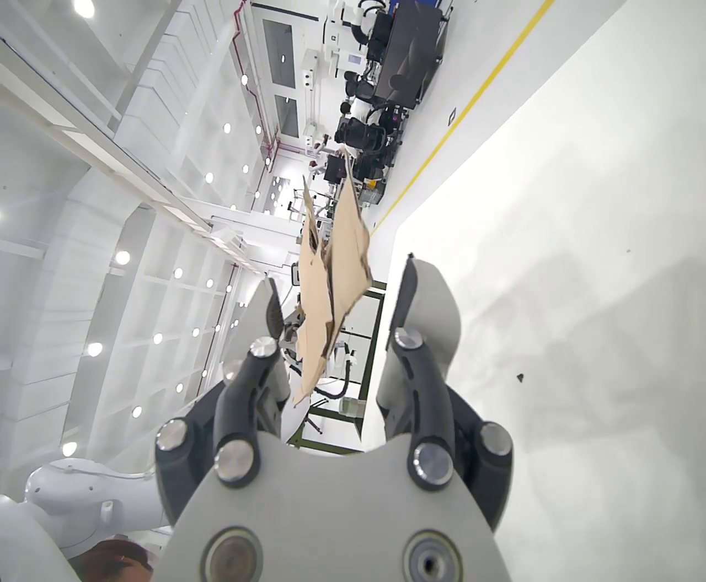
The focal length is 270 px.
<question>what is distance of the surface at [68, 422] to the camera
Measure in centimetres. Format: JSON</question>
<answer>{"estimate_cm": 360.9}</answer>
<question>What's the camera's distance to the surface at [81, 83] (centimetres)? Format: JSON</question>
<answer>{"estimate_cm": 284.7}</answer>
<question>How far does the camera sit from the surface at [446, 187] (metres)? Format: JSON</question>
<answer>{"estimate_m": 0.495}</answer>
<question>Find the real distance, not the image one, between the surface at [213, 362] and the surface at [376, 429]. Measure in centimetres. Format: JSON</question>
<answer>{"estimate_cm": 740.6}</answer>
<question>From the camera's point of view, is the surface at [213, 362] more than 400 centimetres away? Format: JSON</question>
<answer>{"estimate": true}</answer>
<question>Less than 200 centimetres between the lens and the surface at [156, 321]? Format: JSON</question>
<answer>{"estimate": false}</answer>
